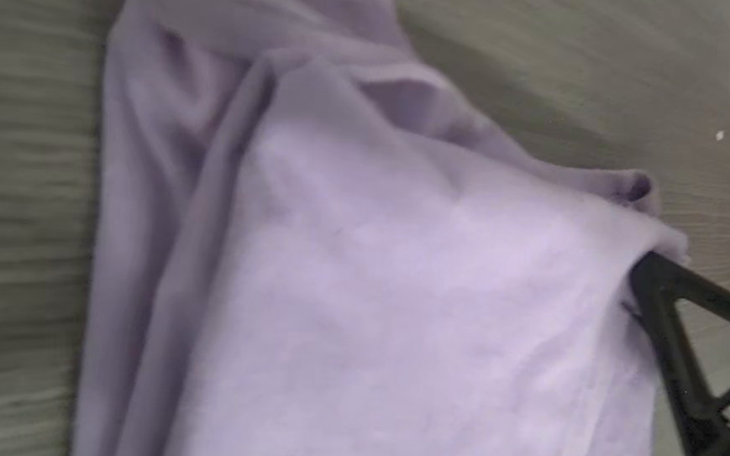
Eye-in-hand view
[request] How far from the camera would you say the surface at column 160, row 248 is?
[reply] about 0.130 metres
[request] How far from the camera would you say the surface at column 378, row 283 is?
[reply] about 0.139 metres
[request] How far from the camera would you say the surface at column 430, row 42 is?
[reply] about 0.168 metres
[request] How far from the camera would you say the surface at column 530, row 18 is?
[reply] about 0.198 metres
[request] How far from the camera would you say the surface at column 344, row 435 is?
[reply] about 0.144 metres
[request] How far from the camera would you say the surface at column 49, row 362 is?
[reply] about 0.123 metres
